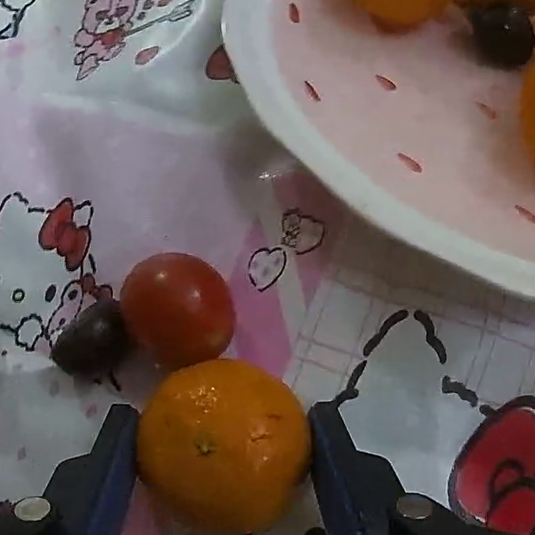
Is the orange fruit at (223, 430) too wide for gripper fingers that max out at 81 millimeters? no
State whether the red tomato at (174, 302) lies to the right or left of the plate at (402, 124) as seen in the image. left
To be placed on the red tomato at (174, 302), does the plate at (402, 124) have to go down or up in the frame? down
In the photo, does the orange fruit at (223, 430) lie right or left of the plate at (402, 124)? left
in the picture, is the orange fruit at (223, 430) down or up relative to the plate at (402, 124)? down
